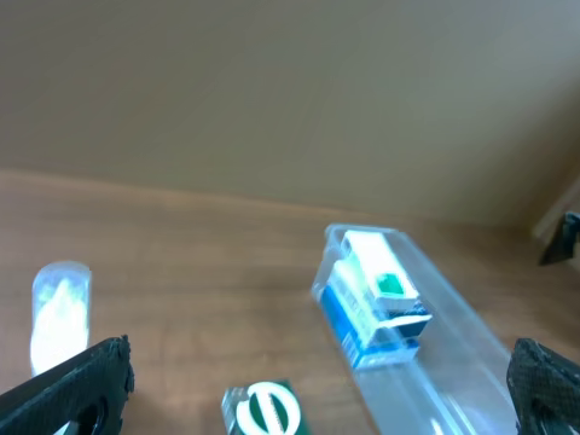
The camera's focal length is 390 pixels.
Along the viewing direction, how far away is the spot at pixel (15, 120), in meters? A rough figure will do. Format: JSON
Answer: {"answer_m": 0.53}
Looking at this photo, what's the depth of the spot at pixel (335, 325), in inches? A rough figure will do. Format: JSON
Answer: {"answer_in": 19}
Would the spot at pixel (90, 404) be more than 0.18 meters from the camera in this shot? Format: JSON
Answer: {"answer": false}
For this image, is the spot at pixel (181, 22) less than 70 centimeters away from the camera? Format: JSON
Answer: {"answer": true}
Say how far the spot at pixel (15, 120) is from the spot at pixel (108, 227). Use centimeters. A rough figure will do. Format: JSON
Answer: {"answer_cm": 18}
